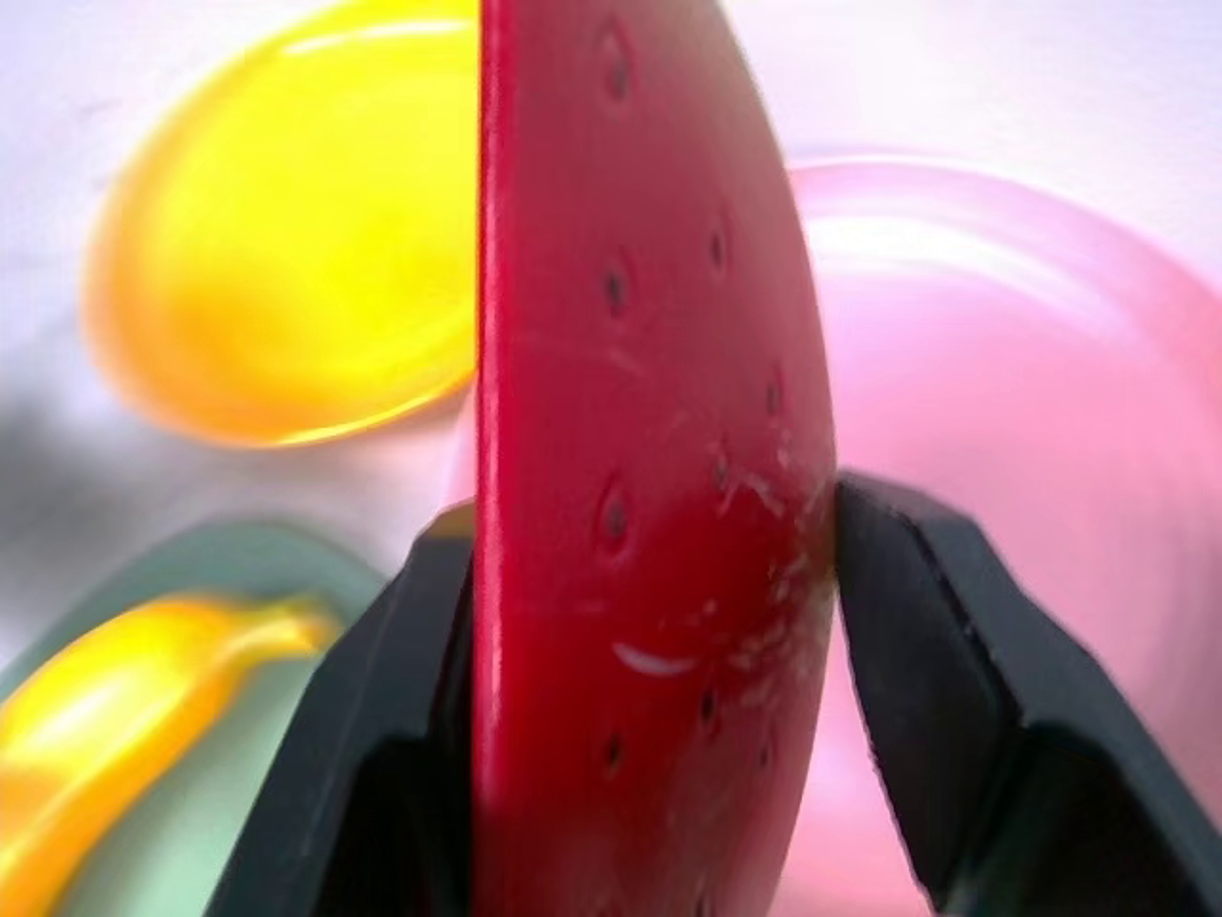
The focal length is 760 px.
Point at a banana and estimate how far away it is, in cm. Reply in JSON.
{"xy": [128, 696], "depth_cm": 18.8}
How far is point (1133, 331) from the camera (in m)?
0.197
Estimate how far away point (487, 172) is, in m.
0.058
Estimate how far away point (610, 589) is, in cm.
6.4
